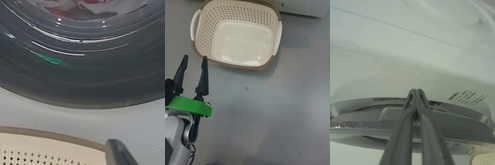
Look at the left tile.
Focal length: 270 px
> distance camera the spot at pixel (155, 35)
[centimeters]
36.2 centimeters
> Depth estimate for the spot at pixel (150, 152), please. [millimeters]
516 millimeters
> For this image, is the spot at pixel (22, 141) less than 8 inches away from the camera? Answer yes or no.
no
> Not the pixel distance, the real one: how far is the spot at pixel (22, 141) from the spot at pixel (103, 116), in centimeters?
14.8 centimeters
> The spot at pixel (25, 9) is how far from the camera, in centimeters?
37.8 centimeters
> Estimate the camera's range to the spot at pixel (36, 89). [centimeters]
38.2 centimeters
